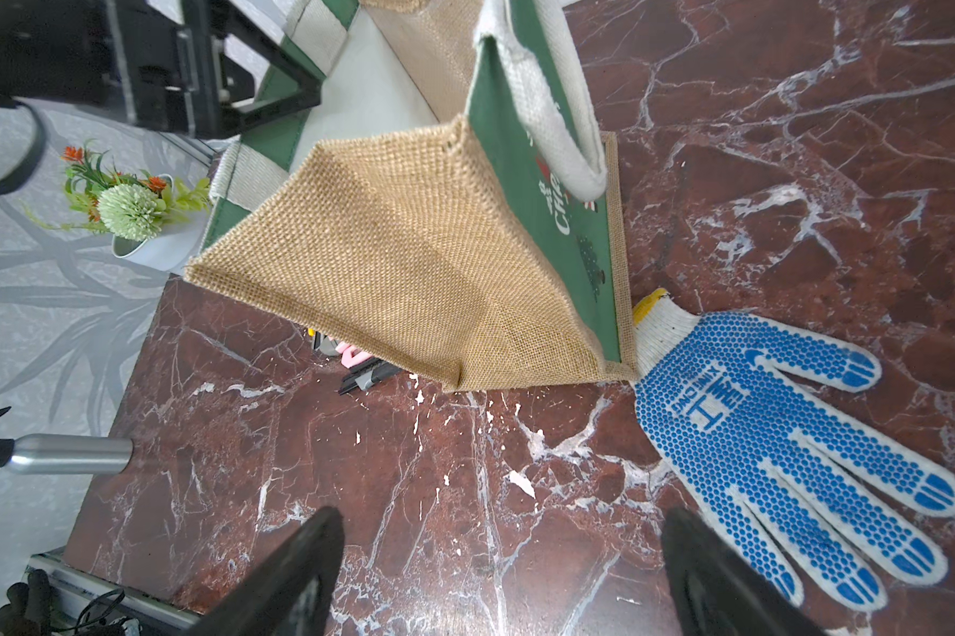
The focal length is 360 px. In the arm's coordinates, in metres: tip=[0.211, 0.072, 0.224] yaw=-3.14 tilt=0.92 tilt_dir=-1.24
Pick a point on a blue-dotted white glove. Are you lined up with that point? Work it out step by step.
Blue-dotted white glove: pixel (767, 454)
Spot straight below the gripper: (611, 492)
Gap right in the picture ≈ 0.108 m
Gap up in the picture ≈ 0.025 m
Picture right, in the arm's axes = (cos(yaw), sin(yaw)) = (cos(-3.14), sin(-3.14)) = (-1.000, -0.002)
Picture up, in the arm's axes = (-sin(yaw), cos(yaw)) = (0.002, -1.000)
Move = gap right × picture right + gap up × picture up = 0.108 × (-1.000, -0.002) + 0.025 × (0.002, -1.000) = (-0.108, -0.025) m
Goal = tip + move = (0.211, 0.072) + (-0.108, -0.025) = (0.103, 0.047) m
Length of the move = √((-0.108)² + (-0.025)²) = 0.111 m
Lined up (within 0.02 m)? 0.111 ≥ 0.02, so no
